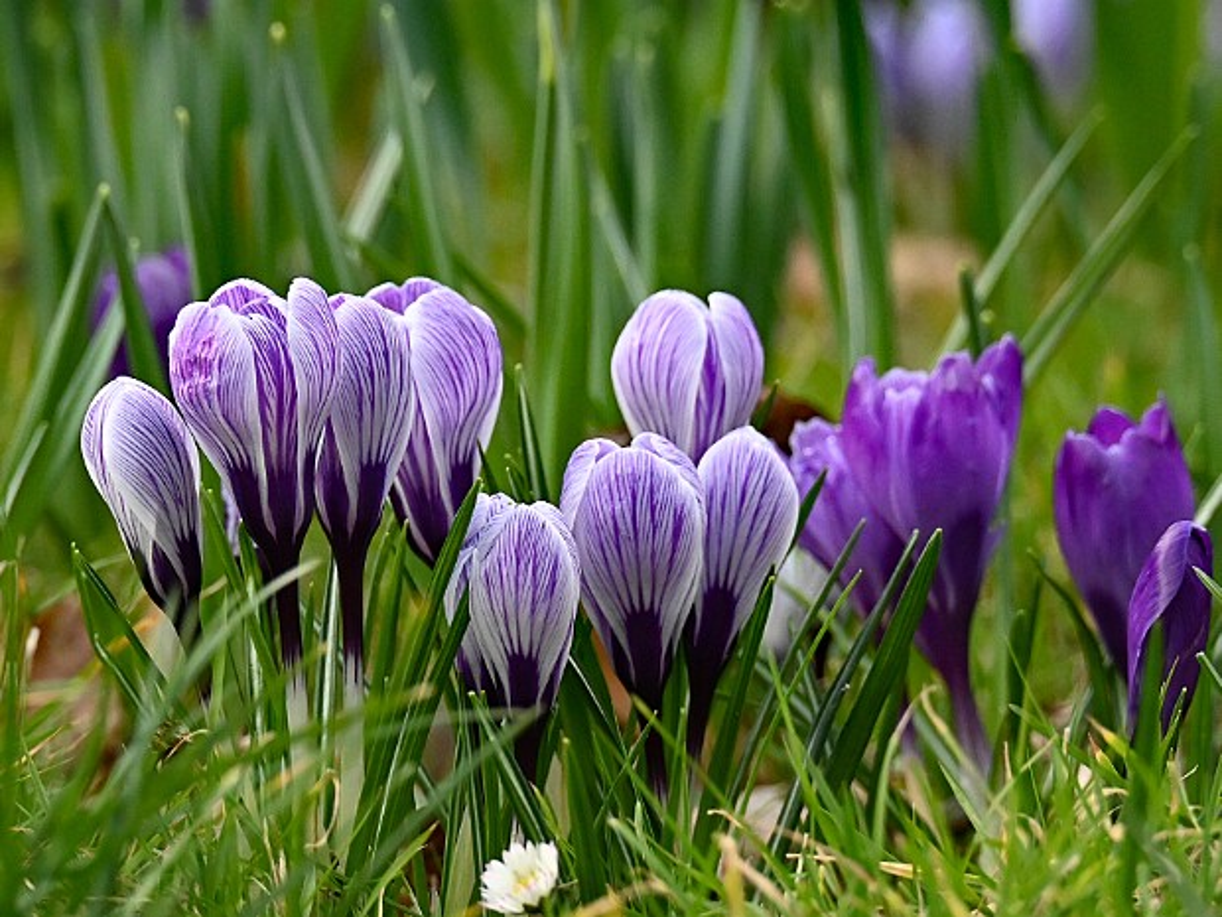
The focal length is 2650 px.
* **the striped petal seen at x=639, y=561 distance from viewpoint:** 0.45 metres.
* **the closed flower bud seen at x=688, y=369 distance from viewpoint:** 0.49 metres.
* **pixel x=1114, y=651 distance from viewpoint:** 0.52 metres.
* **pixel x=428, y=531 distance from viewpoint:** 0.48 metres.
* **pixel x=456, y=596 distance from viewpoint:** 0.46 metres.
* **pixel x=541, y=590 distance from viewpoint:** 0.45 metres.
